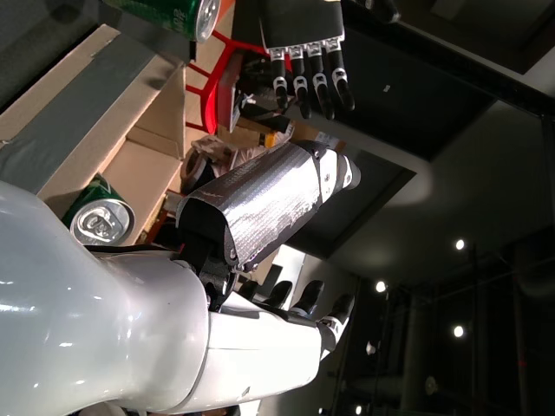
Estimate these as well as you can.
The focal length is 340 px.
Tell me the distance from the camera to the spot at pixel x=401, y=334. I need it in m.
In this image, the depth of the spot at pixel x=401, y=334 is roughly 5.26m.
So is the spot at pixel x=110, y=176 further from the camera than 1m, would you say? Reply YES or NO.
NO
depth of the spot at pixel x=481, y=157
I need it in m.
The range from the camera to the spot at pixel x=481, y=157 is 3.39m.
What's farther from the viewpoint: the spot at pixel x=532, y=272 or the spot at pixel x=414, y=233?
Checking the spot at pixel x=532, y=272 against the spot at pixel x=414, y=233, the farther from the camera turns out to be the spot at pixel x=414, y=233.
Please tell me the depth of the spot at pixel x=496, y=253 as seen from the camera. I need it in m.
The spot at pixel x=496, y=253 appears at a camera distance of 4.44m.
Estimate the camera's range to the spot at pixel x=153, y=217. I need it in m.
The spot at pixel x=153, y=217 has a depth from the camera of 1.48m.
